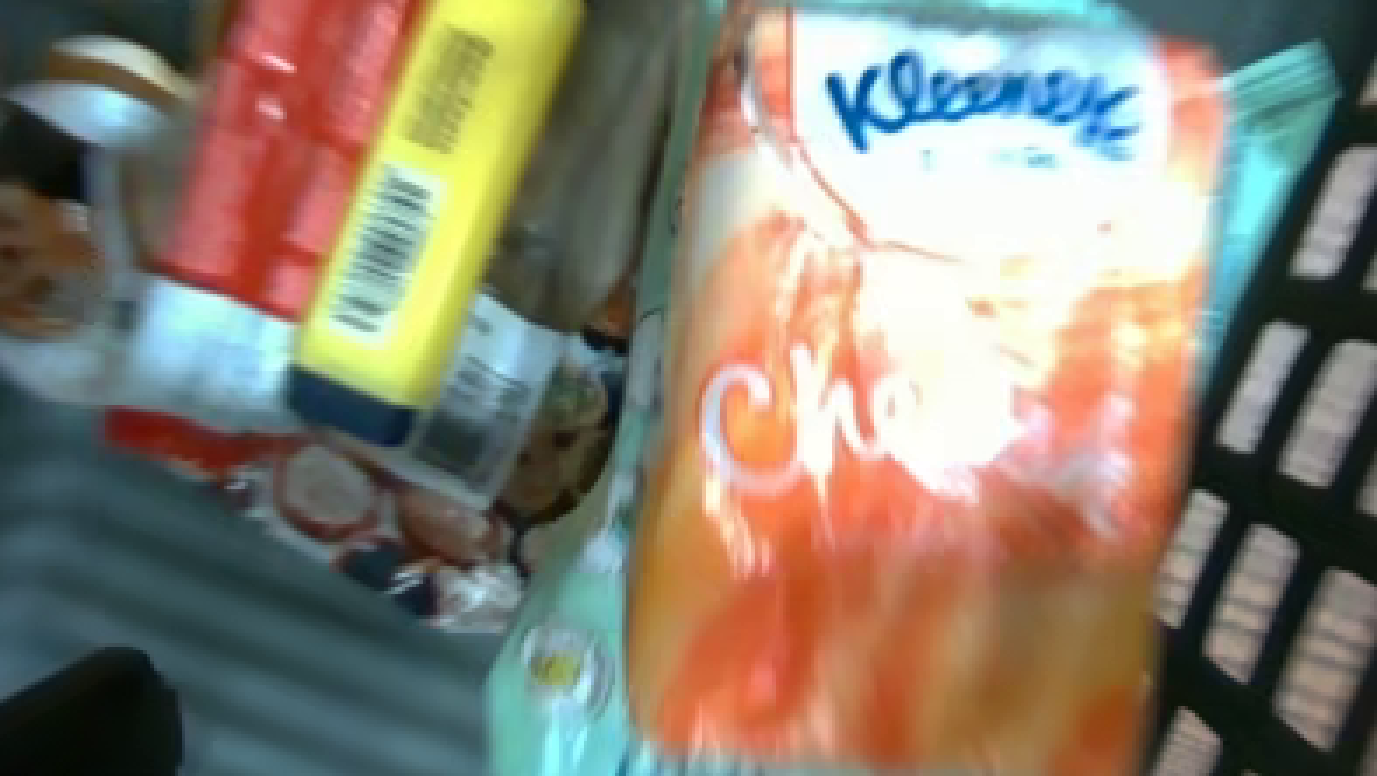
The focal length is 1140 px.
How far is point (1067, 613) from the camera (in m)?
0.11
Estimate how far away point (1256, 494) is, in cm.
21.0
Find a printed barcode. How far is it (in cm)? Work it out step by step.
Position in the image: (400, 214)
Edge pixels: (353, 330), (412, 177)
Size in pixels = √((412 - 353)² + (330 - 177)²) = 164 px
Real size ≈ 2.7 cm
Depth = focal length · real size / size in pixels = 1140 · 2.7 / 164 = 18.8 cm
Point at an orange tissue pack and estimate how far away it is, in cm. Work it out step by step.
Position in the image: (941, 260)
Edge pixels: (879, 769), (969, 20)
Size in pixels = √((969 - 879)² + (769 - 20)²) = 754 px
Real size ≈ 7.3 cm
Depth = focal length · real size / size in pixels = 1140 · 7.3 / 754 = 11.0 cm
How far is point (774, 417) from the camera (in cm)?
10.7
